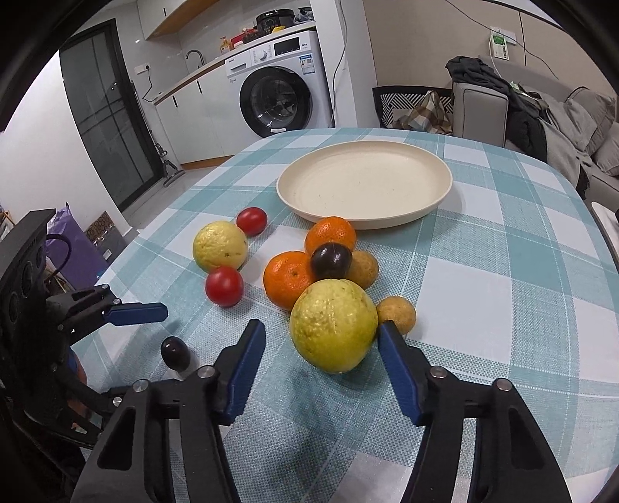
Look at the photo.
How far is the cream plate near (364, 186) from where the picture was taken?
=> 26.1cm
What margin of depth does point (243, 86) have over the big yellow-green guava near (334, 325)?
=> 90.0cm
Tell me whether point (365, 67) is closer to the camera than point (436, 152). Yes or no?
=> no
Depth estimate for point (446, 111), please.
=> 111.8cm
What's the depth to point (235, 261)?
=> 18.6cm
